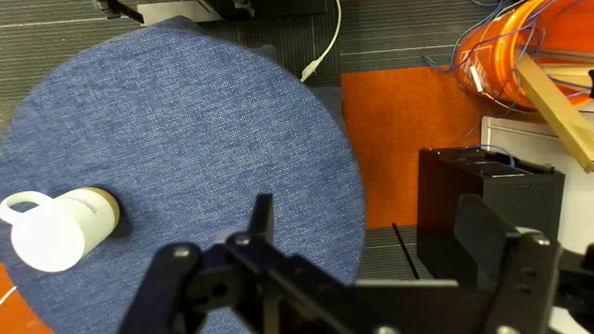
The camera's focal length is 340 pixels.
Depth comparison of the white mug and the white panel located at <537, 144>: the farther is the white panel.
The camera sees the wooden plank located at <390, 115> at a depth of 138 cm.
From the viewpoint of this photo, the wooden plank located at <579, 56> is 88 cm away.
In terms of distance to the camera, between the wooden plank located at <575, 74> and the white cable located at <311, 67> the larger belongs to the white cable.
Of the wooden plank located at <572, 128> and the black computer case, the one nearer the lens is the wooden plank.
